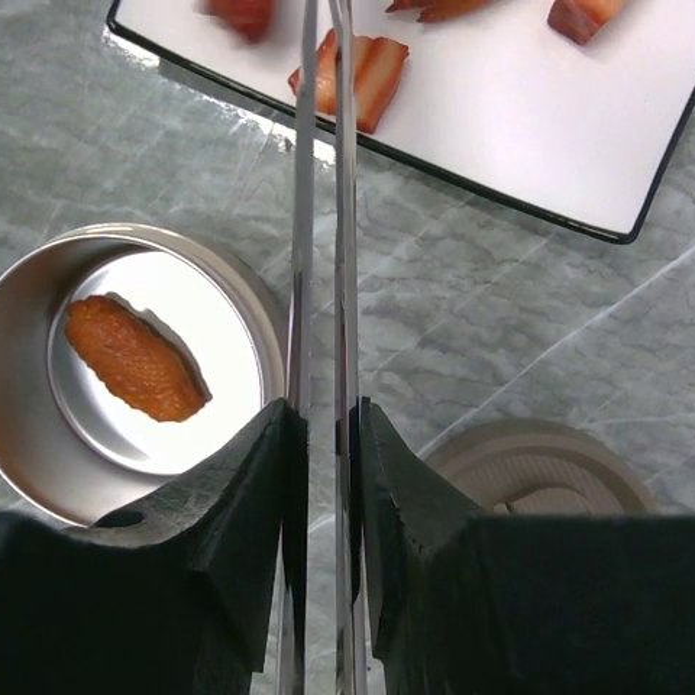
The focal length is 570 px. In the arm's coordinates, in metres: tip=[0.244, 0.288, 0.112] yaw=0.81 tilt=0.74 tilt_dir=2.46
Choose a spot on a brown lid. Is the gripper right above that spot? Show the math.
Brown lid: at (516, 466)
Spot straight below the gripper: (349, 353)
Error right in the picture: about 0.071 m
Error up in the picture: about -0.046 m
Picture right, in the arm's axes = (cos(yaw), sin(yaw)) = (cos(0.81), sin(0.81)) = (0.689, 0.724)
Picture up, in the arm's axes = (-sin(yaw), cos(yaw)) = (-0.724, 0.689)
Move = error right * picture right + error up * picture up = 0.071 * (0.689, 0.724) + (-0.046) * (-0.724, 0.689) = (0.082, 0.020) m
Goal = tip + move = (0.244, 0.288) + (0.082, 0.020) = (0.326, 0.308) m
Distance to move = sqrt(0.082^2 + 0.020^2) = 0.084 m
Lined up (within 0.02 m)? 0.084 >= 0.02, so no
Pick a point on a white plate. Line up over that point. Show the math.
White plate: at (558, 129)
Spot straight below the gripper: (349, 353)
Error right in the picture: about 0.080 m
Error up in the picture: about 0.090 m
Picture right, in the arm's axes = (cos(yaw), sin(yaw)) = (cos(0.81), sin(0.81)) = (0.689, 0.724)
Picture up, in the arm's axes = (-sin(yaw), cos(yaw)) = (-0.724, 0.689)
Move = error right * picture right + error up * picture up = 0.080 * (0.689, 0.724) + 0.090 * (-0.724, 0.689) = (-0.010, 0.120) m
Goal = tip + move = (0.244, 0.288) + (-0.010, 0.120) = (0.234, 0.408) m
Distance to move = sqrt((-0.010)^2 + 0.120^2) = 0.120 m
Lined up already (within 0.02 m)? 0.120 >= 0.02, so no
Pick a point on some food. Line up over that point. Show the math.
Food: at (131, 358)
Spot straight below the gripper: (349, 353)
Error right in the picture: about -0.088 m
Error up in the picture: about 0.001 m
Picture right, in the arm's axes = (cos(yaw), sin(yaw)) = (cos(0.81), sin(0.81)) = (0.689, 0.724)
Picture up, in the arm's axes = (-sin(yaw), cos(yaw)) = (-0.724, 0.689)
Move = error right * picture right + error up * picture up = -0.088 * (0.689, 0.724) + 0.001 * (-0.724, 0.689) = (-0.061, -0.063) m
Goal = tip + move = (0.244, 0.288) + (-0.061, -0.063) = (0.183, 0.225) m
Distance to move = sqrt((-0.061)^2 + (-0.063)^2) = 0.088 m
Lined up already (within 0.02 m)? 0.088 >= 0.02, so no
